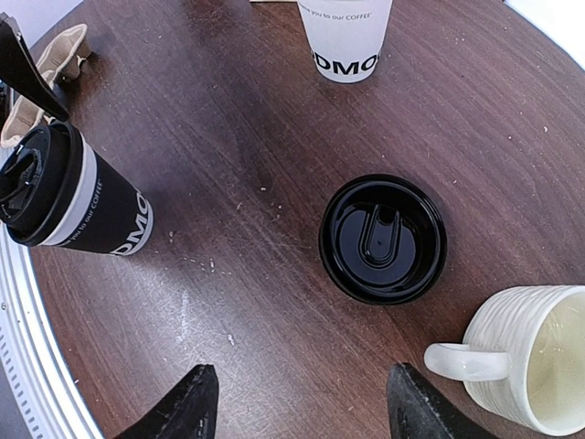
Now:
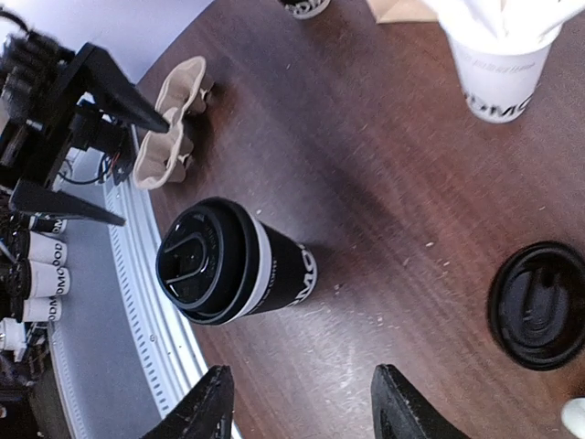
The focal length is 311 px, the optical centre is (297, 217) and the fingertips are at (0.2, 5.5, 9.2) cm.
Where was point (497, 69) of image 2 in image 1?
[332, 18]
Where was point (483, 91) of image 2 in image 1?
[324, 46]
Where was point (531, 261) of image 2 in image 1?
[366, 198]
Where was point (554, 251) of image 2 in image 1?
[386, 184]
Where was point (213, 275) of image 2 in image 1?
[34, 186]
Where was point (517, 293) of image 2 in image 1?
[353, 229]
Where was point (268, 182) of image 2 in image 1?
[120, 138]
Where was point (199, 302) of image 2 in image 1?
[18, 215]
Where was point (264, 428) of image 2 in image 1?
[108, 397]
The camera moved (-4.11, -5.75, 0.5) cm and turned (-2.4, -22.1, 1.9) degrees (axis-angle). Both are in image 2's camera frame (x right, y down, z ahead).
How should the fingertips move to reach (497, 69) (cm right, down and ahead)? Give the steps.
In image 1: (332, 18)
Lens distortion: noticeable, but triangulation still works here
Without the rotation = (332, 18) rotated by (2.4, 22.1, -1.9) degrees = (461, -32)
Parallax in y = -32 − 69 = -101 px
Pixels from centre = -32 − 217 = -249 px
Depth = (focal length × move down − pixels from centre × move ahead) ÷ parallax = (311 × (-5.75) − (-249) × 0.5) ÷ (-101) = (-1788.25 − (-124.5)) ÷ (-101) = -1663.75 ÷ (-101) = 16.5 cm
Right of the camera ≈ 13.7 cm
Down from the camera ≈ -10.1 cm
Offset = (right, down, depth) − fingertips = (13.7, -10.1, 16.5) − (0.2, 5.5, 9.2) = (13.5, -15.6, 7.3) cm
If I closed now, would that point be between the fingertips? no
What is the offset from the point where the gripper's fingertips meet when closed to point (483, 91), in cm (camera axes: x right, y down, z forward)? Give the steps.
In image 1: (324, 46)
Lens distortion: noticeable, but triangulation still works here
Without the rotation = (324, 46) rotated by (2.4, 22.1, -1.9) degrees = (451, 4)
Parallax in y = 4 − 91 = -87 px
Pixels from centre = 4 − 217 = -213 px
Depth = (focal length × move down − pixels from centre × move ahead) ÷ parallax = (311 × (-5.75) − (-213) × 0.5) ÷ (-87) = (-1788.25 − (-106.5)) ÷ (-87) = -1681.75 ÷ (-87) = 19.3 cm
Right of the camera ≈ 14.2 cm
Down from the camera ≈ -9.6 cm
Offset = (right, down, depth) − fingertips = (14.2, -9.6, 19.3) − (0.2, 5.5, 9.2) = (14.0, -15.1, 10.1) cm
If I closed now, would that point be between the fingertips? no
